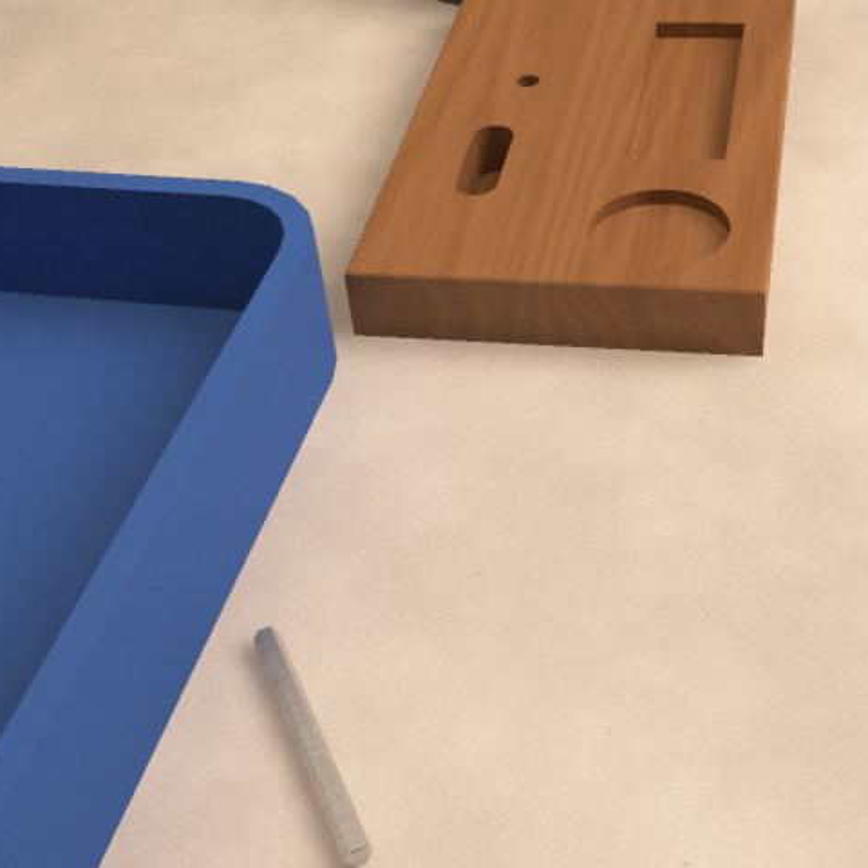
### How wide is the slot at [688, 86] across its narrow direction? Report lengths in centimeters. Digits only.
2.3

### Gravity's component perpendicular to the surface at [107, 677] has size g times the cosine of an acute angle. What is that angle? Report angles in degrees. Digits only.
90

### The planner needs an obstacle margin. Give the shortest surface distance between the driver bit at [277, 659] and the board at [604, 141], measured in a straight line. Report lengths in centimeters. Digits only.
8.8

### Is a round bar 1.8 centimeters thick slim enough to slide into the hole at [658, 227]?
yes

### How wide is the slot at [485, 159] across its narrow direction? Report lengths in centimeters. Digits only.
1.0

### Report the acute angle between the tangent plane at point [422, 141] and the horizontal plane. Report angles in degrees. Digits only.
0

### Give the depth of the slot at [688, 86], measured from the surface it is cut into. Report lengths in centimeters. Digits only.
0.4

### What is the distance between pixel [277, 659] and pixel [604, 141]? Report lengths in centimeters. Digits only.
15.8

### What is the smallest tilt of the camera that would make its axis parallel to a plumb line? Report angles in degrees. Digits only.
49

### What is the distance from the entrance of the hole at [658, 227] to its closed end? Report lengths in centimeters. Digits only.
0.4

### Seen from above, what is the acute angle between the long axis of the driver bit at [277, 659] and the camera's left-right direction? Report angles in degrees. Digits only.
69

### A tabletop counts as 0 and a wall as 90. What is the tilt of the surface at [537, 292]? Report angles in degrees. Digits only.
88

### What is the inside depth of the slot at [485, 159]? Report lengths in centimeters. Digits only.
1.3

